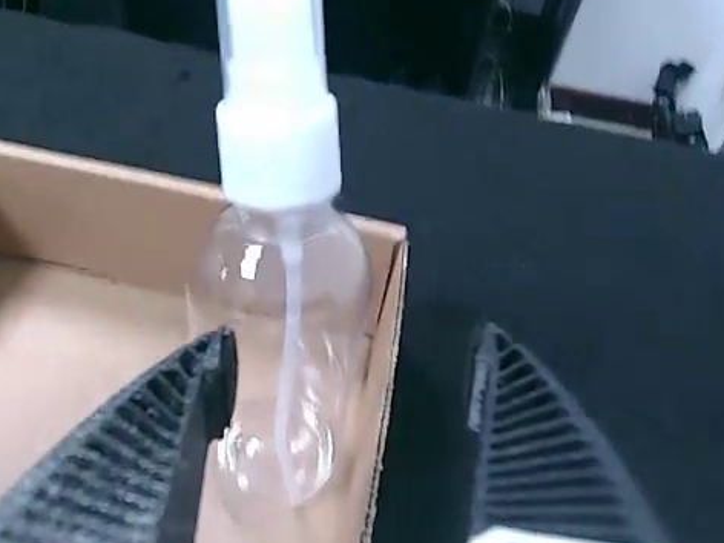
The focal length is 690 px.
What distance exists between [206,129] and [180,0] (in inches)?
16.56

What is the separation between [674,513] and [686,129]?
1235 millimetres

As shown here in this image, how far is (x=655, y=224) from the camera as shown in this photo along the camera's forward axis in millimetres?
293

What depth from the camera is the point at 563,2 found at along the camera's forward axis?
1507mm

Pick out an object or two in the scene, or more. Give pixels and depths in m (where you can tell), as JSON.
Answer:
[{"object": "box", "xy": [57, 207], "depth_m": 0.224}, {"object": "capped bottle", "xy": [283, 368]}]

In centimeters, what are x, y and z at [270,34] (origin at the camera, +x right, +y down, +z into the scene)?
(-1.6, -4.1, 11.8)

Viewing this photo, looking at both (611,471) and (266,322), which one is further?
(266,322)

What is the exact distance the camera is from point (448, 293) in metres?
0.258

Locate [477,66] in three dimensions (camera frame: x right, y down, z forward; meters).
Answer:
(0.255, -0.453, 1.545)

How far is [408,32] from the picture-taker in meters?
1.492

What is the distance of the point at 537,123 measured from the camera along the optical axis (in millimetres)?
330

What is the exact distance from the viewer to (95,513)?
0.273 feet

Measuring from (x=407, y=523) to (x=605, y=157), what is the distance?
0.194m

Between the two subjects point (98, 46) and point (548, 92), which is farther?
point (548, 92)

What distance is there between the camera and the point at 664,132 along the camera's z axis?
1307 millimetres

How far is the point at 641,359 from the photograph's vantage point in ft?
0.814

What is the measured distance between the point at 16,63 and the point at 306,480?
248 mm

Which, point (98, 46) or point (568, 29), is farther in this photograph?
point (568, 29)
